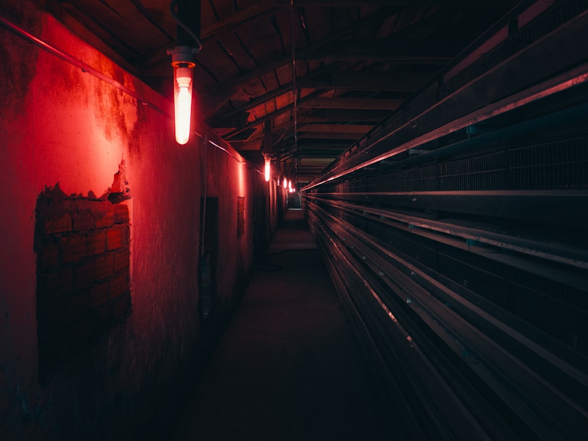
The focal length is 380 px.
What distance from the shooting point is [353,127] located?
7.49m

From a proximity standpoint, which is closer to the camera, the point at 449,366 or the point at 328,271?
the point at 449,366

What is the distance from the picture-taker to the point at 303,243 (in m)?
12.0

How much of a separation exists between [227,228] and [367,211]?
196 cm

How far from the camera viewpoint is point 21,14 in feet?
4.33

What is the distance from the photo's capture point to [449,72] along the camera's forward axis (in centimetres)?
210

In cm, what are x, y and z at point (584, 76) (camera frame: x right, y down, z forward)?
(74, -37, 96)

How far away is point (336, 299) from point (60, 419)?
191 inches

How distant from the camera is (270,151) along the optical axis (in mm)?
6633

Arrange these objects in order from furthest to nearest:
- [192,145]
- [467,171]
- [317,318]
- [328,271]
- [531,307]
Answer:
[328,271]
[317,318]
[192,145]
[467,171]
[531,307]

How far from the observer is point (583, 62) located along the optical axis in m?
1.02

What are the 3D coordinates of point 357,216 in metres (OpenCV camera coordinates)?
(0.89, -0.05, 5.29)

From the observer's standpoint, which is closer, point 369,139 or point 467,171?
point 467,171

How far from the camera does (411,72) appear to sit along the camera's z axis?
4969mm

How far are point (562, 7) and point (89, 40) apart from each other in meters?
2.23

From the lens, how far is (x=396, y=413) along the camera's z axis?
266 centimetres

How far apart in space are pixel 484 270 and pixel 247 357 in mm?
2916

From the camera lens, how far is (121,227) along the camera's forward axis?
2.03 metres

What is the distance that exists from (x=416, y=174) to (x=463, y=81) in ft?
2.76

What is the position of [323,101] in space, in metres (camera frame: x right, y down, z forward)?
(0.44, -1.78, 5.61)

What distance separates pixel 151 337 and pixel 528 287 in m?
2.16

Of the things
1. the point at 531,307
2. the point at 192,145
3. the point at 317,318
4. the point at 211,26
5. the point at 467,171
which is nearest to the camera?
the point at 531,307
